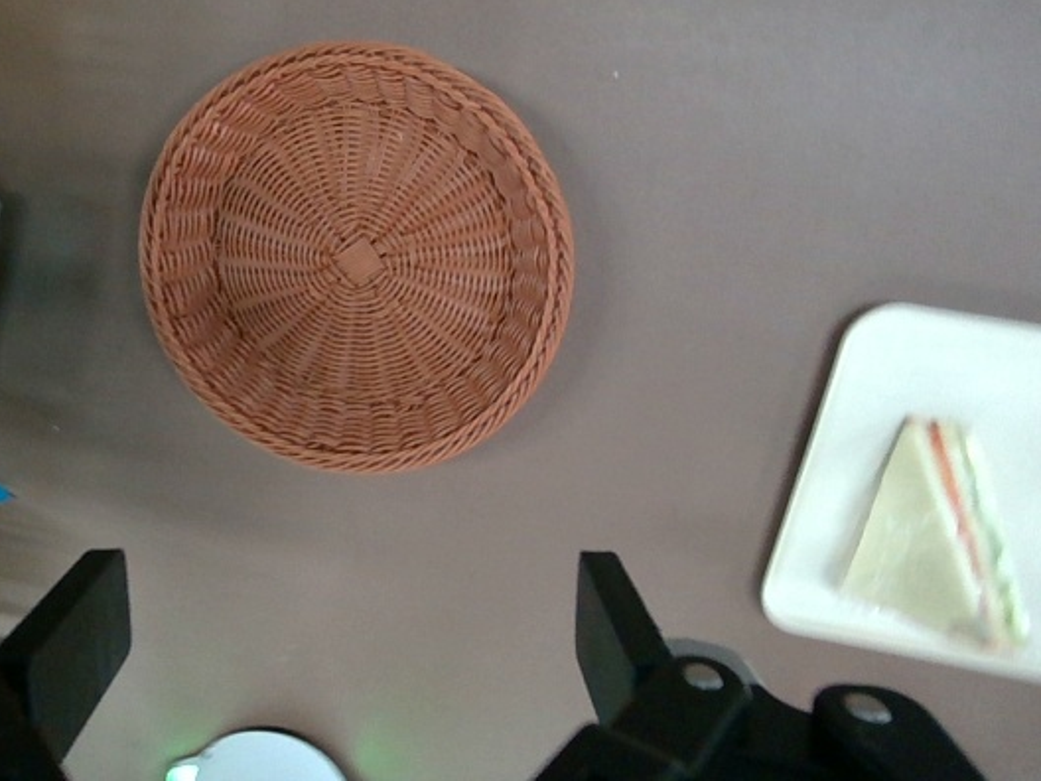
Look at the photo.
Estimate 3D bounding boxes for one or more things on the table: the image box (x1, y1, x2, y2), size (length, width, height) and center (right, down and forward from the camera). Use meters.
1. round brown wicker basket: [140, 43, 574, 473]; [0.283, 0.282, 0.059]; [-0.114, -0.088, 0.518] m

